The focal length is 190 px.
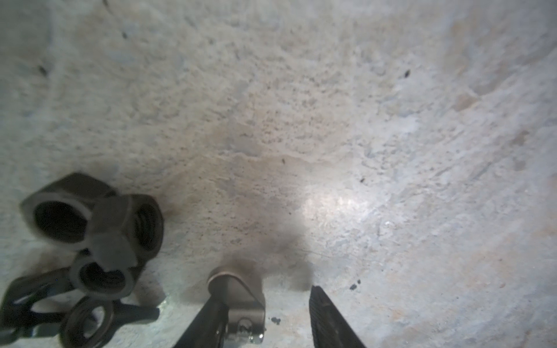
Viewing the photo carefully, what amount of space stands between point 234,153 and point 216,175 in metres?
0.010

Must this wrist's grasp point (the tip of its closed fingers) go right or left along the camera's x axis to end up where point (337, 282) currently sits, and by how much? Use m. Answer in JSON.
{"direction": "right", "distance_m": 0.037}

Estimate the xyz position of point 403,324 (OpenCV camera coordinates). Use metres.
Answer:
(0.086, 0.084, 0.125)

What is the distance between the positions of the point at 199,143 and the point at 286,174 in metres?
0.033

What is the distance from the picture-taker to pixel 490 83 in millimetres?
71

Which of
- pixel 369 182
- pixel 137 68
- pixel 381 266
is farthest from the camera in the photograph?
pixel 381 266

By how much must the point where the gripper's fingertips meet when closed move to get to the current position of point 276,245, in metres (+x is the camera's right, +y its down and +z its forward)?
(0.004, -0.025, -0.007)

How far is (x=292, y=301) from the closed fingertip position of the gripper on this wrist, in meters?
0.017

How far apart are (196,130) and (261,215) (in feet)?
0.127

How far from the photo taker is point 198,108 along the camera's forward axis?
0.062m

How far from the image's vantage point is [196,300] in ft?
0.310

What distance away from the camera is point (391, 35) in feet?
0.200

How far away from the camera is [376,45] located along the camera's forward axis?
62mm

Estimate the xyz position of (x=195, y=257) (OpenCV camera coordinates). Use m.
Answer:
(-0.032, 0.029, 0.084)

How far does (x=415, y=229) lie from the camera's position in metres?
0.094

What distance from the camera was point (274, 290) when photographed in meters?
0.099

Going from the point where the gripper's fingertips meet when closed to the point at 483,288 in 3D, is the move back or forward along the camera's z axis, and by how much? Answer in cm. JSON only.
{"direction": "forward", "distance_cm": 2.6}

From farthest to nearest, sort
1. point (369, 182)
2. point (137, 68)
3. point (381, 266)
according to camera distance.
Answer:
1. point (381, 266)
2. point (369, 182)
3. point (137, 68)

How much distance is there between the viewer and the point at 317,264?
0.312ft

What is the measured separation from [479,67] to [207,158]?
10.0 centimetres

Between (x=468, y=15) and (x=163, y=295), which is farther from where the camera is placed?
(x=163, y=295)

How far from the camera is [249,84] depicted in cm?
6.2

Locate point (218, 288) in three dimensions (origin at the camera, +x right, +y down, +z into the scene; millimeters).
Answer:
(-23, 43, 86)

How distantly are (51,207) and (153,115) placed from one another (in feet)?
0.138

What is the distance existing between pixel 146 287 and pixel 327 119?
0.333 ft

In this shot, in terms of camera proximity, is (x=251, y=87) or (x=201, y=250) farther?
(x=201, y=250)
